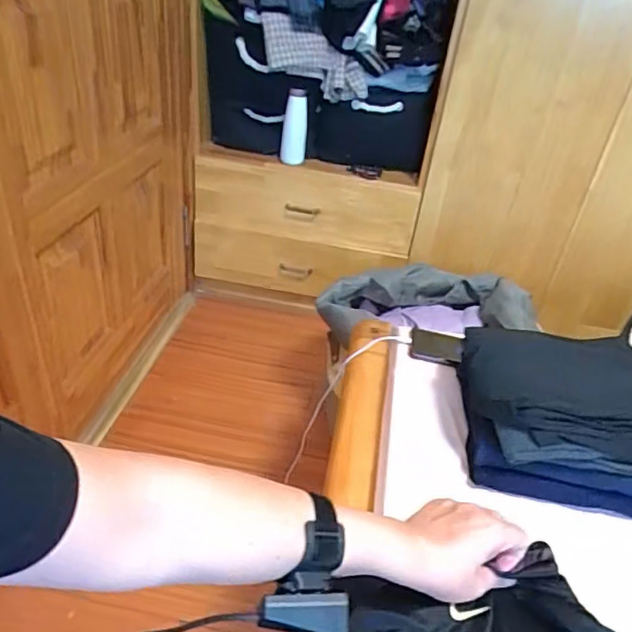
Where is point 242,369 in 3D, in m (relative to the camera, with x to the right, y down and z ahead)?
(-0.215, 0.158, 1.578)

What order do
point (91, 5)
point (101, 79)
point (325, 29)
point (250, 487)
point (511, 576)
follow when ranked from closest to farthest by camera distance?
point (250, 487)
point (511, 576)
point (91, 5)
point (101, 79)
point (325, 29)

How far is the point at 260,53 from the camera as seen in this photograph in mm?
1301

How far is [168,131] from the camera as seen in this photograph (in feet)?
4.831

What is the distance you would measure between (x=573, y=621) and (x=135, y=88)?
1.248m

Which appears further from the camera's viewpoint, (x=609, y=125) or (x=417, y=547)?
(x=609, y=125)

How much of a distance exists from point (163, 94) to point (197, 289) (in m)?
0.661

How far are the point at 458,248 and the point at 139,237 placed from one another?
88.6 cm

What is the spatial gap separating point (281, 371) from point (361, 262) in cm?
42.4

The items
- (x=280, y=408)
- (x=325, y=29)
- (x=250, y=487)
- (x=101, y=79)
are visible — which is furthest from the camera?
(x=280, y=408)

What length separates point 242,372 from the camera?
1.574m

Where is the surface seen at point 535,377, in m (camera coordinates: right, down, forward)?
(0.246, 0.069, 0.601)

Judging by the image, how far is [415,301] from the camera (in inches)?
57.15

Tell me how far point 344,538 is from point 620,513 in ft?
1.219

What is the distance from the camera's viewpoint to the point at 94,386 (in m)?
1.293

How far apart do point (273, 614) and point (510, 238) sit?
133.3 centimetres

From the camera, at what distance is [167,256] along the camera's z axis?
1.612 metres

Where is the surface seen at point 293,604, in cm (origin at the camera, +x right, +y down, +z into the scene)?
(-1.8, 22.3, 41.5)

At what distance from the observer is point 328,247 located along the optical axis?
1.646 m

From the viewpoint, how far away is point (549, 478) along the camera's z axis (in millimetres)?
607

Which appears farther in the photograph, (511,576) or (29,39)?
(29,39)

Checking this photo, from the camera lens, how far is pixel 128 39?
1116 mm

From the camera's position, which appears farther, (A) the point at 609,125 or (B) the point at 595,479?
(A) the point at 609,125
